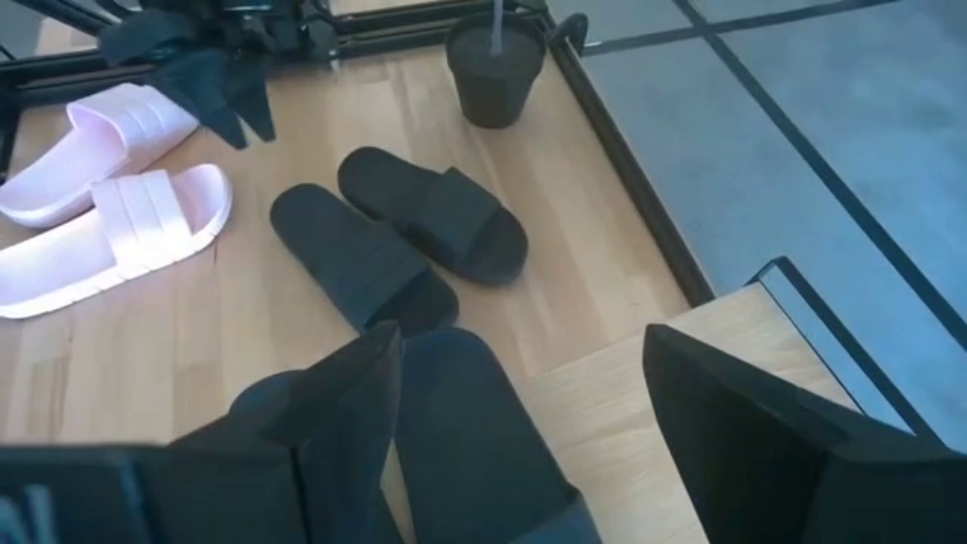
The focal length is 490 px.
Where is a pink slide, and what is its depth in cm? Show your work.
Pixel: (156, 218)
Edges: (91, 190), (126, 279)
Size in pixels = sqrt((126 - 91)^2 + (279 - 190)^2) = 96 px
Physical size: about 9.8 cm
Distance from the camera = focal length * physical size / size in pixels = 490 * 9.8 / 96 = 50.0 cm
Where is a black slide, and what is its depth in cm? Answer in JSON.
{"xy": [451, 218], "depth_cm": 50.9}
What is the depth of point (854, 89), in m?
2.109
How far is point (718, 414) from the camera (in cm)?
7.7
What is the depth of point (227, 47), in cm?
40.4
